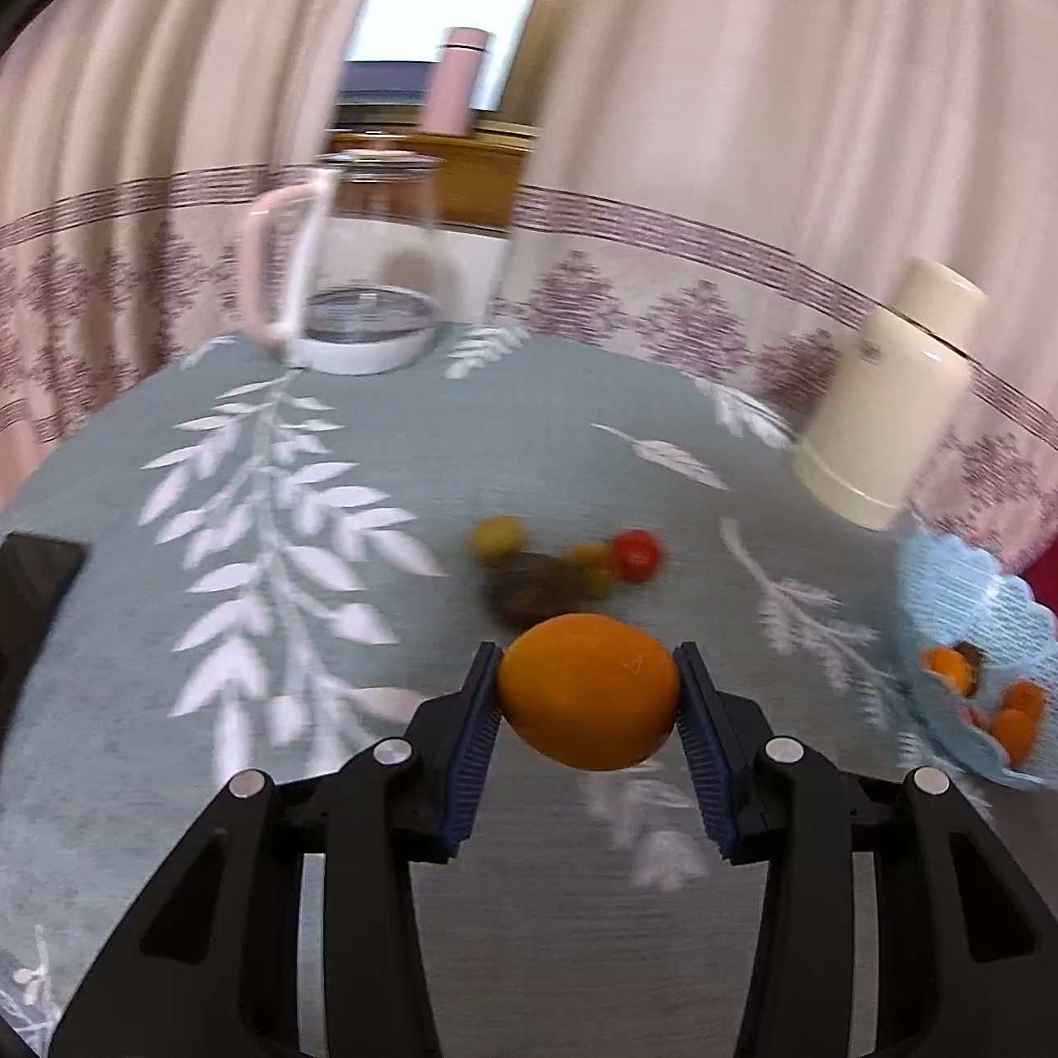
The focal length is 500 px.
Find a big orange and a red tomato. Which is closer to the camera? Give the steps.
Big orange: at (587, 687), depth: about 9.6 cm
Red tomato: at (637, 554), depth: about 26.5 cm
Compare the depths: 9.6 < 26.5
Closer to the camera: big orange
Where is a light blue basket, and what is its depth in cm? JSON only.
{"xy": [954, 595], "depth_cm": 31.5}
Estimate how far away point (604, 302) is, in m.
0.56
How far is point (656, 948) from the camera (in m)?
0.13
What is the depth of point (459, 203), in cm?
50.1
